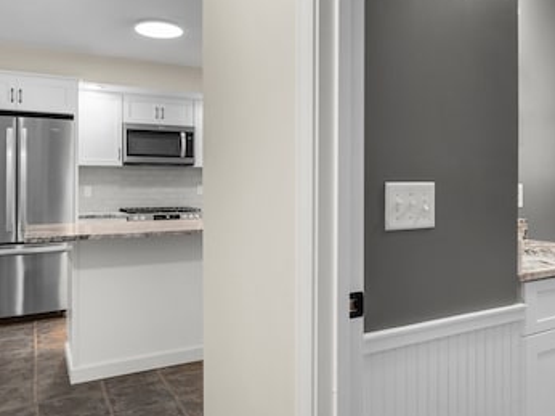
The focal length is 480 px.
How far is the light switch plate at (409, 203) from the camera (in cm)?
121.3
